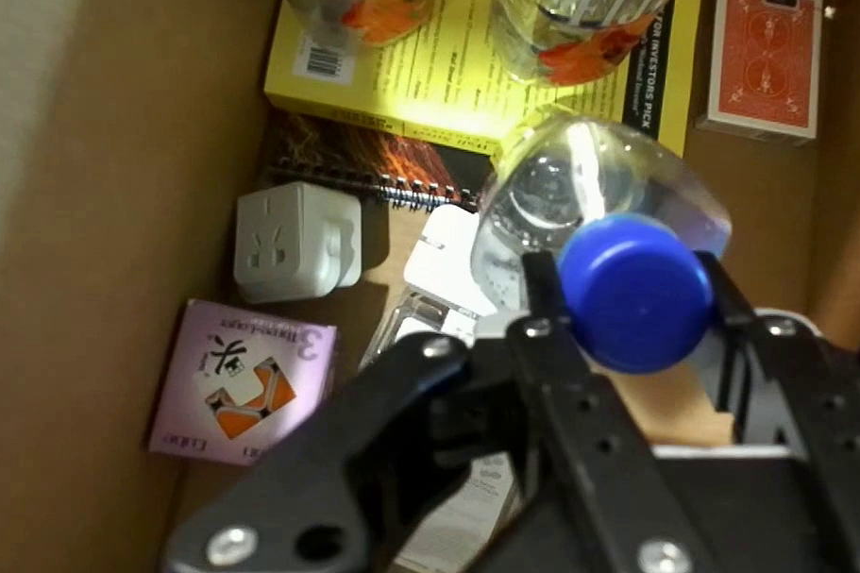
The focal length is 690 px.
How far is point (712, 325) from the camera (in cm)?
14.8
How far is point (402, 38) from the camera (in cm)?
32.9
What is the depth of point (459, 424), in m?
0.118
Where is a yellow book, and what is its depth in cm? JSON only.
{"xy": [429, 90], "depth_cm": 33.2}
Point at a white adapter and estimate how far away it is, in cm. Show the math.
Location: (298, 217)
Endpoints: (236, 243), (359, 241)
Apparent span = √((359 − 236)² + (243 − 241)²) = 123 px
Physical span ≈ 5.5 cm
Distance = focal length × physical span / apparent span = 690 × 5.5 / 123 = 30.9 cm
